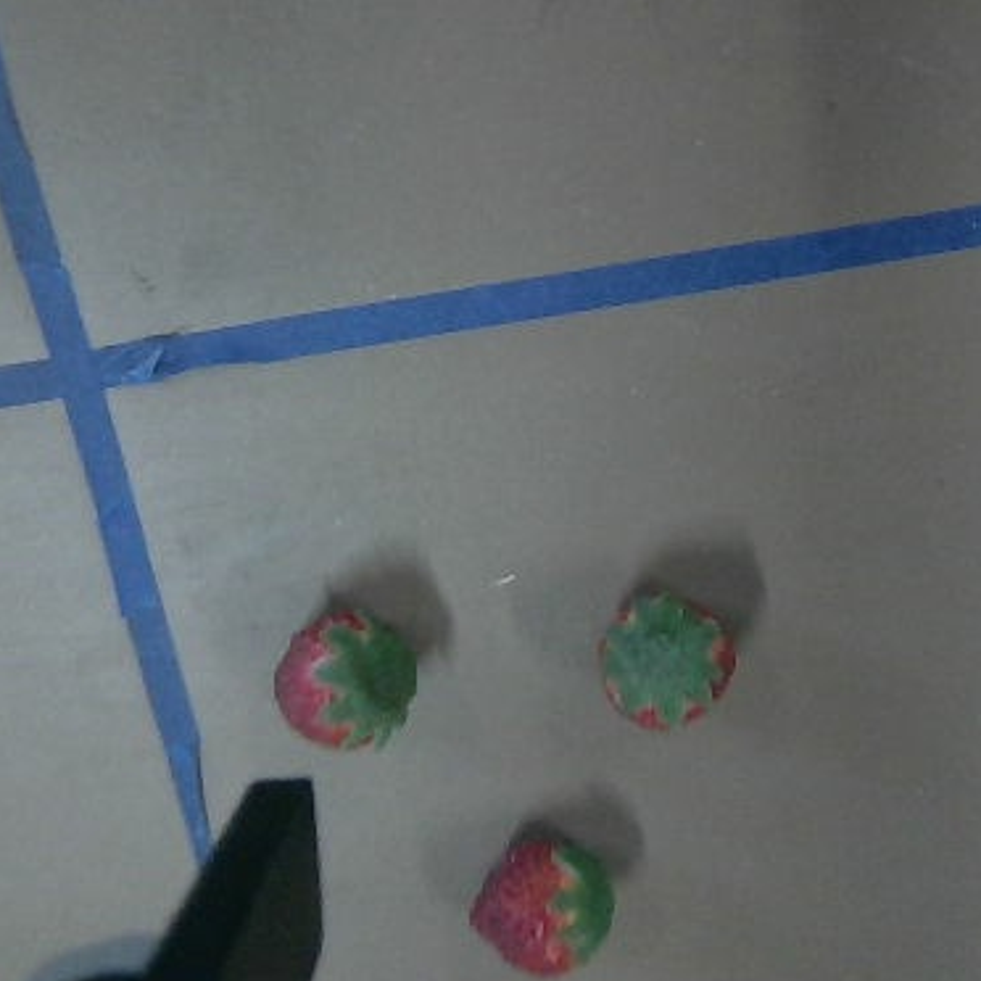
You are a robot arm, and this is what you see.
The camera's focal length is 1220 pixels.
What's the straight-line gap from fingertip to the strawberry @ (349, 671)? Give it in cm. Round it. approximately 14 cm
